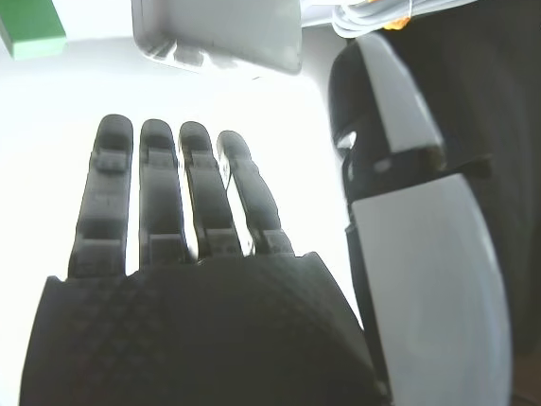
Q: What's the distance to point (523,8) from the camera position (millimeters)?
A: 535 millimeters
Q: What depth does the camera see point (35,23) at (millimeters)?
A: 177 millimeters
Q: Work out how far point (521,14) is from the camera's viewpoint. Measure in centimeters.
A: 54.0 centimeters
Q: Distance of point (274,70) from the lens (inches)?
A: 5.5 inches
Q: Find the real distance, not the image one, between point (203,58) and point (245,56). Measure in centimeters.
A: 1.8 centimeters
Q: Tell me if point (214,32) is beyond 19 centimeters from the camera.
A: no
